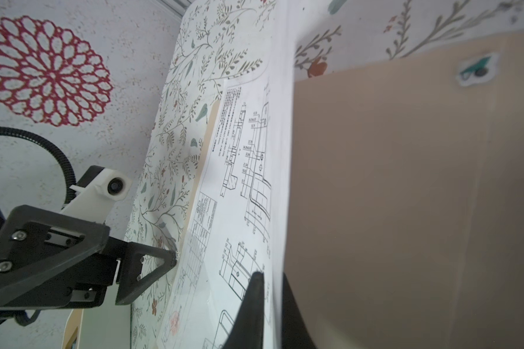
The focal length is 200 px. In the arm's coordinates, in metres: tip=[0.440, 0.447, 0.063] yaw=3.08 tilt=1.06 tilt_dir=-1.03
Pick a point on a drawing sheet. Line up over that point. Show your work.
Drawing sheet: pixel (236, 231)
Spot straight below the gripper: (306, 275)
Gap right in the picture ≈ -0.066 m
Gap up in the picture ≈ 0.026 m
Picture right, in the arm's axes = (cos(yaw), sin(yaw)) = (cos(3.08), sin(3.08)) = (-0.998, 0.062)
Picture up, in the arm's axes = (-sin(yaw), cos(yaw)) = (-0.062, -0.998)
Move = gap right × picture right + gap up × picture up = -0.066 × (-0.998, 0.062) + 0.026 × (-0.062, -0.998) = (0.064, -0.030) m
Goal = tip + move = (0.440, 0.447) + (0.064, -0.030) = (0.504, 0.417) m
Distance to move = √(0.064² + (-0.030)²) = 0.071 m
Already lined up (within 0.02 m)? 0.071 ≥ 0.02, so no
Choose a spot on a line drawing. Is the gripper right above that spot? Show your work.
Line drawing: pixel (230, 180)
Spot straight below the gripper: (306, 275)
Gap right in the picture ≈ -0.076 m
Gap up in the picture ≈ 0.070 m
Picture right, in the arm's axes = (cos(yaw), sin(yaw)) = (cos(3.08), sin(3.08)) = (-0.998, 0.062)
Picture up, in the arm's axes = (-sin(yaw), cos(yaw)) = (-0.062, -0.998)
Move = gap right × picture right + gap up × picture up = -0.076 × (-0.998, 0.062) + 0.070 × (-0.062, -0.998) = (0.072, -0.075) m
Goal = tip + move = (0.440, 0.447) + (0.072, -0.075) = (0.512, 0.372) m
Distance to move = √(0.072² + (-0.075)²) = 0.104 m
Lined up (within 0.02 m)? 0.104 ≥ 0.02, so no
